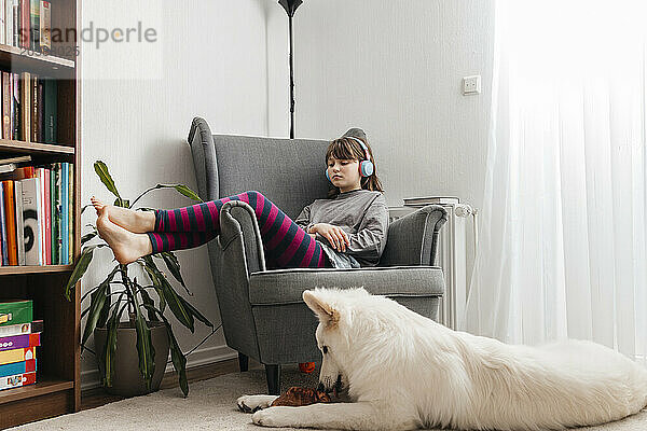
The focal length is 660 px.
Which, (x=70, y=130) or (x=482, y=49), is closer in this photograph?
(x=70, y=130)

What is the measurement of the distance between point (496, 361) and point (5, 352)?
4.74ft

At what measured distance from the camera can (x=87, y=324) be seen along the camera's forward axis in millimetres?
2244

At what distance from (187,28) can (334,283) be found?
5.18 ft

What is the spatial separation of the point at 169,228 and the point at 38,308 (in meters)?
0.54

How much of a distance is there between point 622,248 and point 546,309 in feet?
1.31

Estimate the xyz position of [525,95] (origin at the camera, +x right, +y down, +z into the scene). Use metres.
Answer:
(0.88, -0.52, 2.89)

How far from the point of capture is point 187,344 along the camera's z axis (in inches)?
116

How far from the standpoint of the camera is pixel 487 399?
1.74 metres

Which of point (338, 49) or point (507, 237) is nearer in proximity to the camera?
point (507, 237)

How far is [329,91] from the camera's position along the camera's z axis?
362cm

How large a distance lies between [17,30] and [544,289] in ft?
7.26

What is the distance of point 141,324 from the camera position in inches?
90.1

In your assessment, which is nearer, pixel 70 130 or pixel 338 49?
pixel 70 130

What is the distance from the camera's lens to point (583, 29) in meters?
2.76

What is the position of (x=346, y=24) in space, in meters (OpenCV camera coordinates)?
(0.12, -1.03, 3.57)

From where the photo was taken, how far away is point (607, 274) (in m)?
2.65

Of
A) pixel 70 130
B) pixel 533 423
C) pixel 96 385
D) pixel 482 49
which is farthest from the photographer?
pixel 482 49

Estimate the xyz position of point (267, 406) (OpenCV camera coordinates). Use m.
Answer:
(-0.17, 0.58, 2.02)

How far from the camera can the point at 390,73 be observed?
11.1ft

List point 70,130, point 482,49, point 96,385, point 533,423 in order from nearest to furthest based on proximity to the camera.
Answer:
point 533,423
point 70,130
point 96,385
point 482,49

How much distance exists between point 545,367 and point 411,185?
63.9 inches

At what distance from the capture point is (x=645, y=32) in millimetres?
2598
